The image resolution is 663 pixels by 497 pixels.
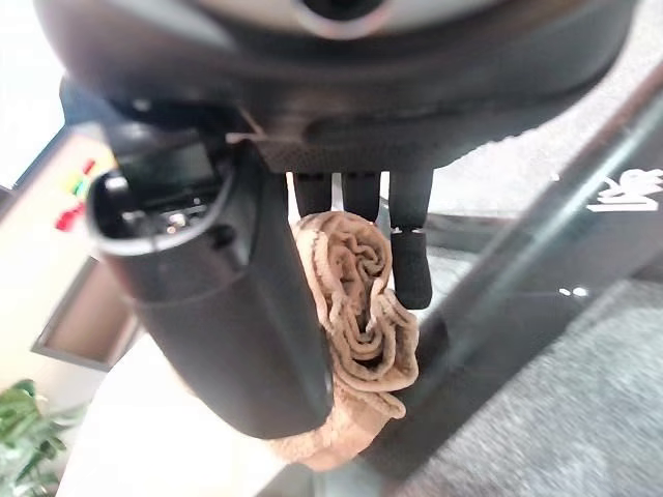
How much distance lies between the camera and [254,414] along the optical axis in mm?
84

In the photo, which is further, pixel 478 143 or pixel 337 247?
pixel 337 247

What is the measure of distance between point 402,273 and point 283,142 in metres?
0.086

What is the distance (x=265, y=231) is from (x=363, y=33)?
0.036m

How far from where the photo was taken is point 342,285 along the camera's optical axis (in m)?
0.107

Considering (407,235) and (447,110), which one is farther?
(407,235)

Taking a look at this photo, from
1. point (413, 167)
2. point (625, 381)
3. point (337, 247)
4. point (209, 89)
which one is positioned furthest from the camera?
point (625, 381)

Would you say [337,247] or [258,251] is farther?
[337,247]

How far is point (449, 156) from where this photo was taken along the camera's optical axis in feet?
0.209

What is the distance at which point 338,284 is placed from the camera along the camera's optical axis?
101 millimetres

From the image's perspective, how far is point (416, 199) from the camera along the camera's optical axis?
124 mm

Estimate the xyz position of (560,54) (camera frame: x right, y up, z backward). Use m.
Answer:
(0.034, 0.030, -0.047)

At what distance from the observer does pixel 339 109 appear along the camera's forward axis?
0.051 metres

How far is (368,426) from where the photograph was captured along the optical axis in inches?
4.42

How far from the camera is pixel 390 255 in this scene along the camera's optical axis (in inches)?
4.54

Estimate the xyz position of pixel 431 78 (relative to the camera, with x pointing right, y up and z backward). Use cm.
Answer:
(1.5, 2.7, -4.7)

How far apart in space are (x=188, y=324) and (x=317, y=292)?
4.5 cm

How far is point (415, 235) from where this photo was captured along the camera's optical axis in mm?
134

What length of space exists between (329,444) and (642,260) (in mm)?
164

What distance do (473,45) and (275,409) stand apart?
89 millimetres

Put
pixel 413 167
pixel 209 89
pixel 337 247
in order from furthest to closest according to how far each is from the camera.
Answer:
pixel 337 247 → pixel 413 167 → pixel 209 89

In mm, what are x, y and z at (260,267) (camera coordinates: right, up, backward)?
(-14, -2, -61)

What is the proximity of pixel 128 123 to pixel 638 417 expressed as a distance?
221 millimetres
